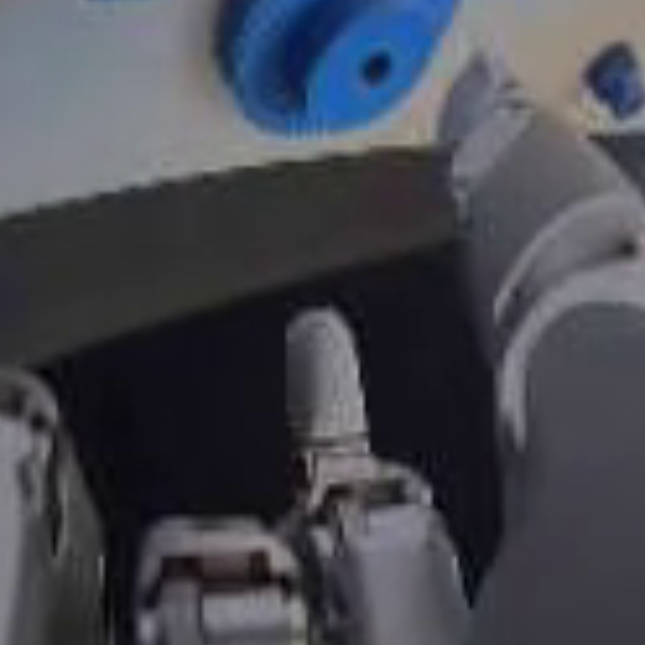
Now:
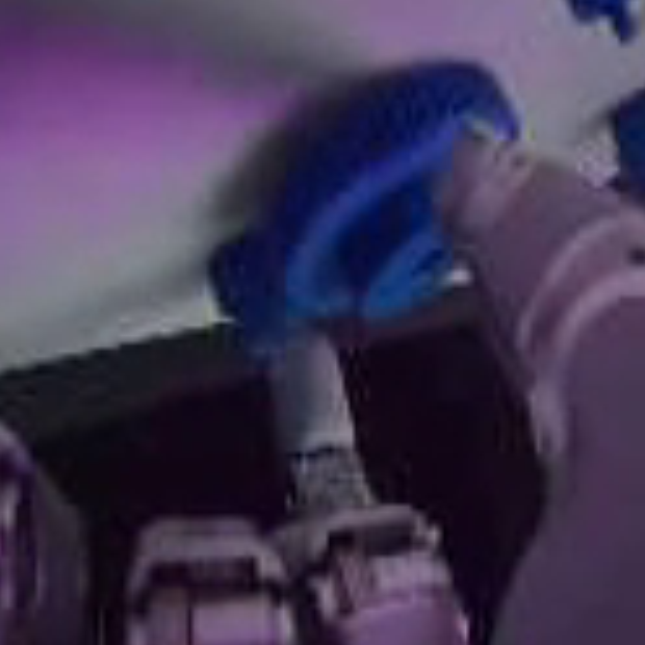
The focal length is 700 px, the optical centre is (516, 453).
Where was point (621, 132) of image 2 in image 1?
out of view
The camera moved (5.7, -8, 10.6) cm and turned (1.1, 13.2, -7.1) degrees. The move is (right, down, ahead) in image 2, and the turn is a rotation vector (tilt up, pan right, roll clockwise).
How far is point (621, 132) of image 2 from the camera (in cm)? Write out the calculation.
Match in image 1: out of view, so can't triangulate
Depth by eye ≈ 20.1 cm
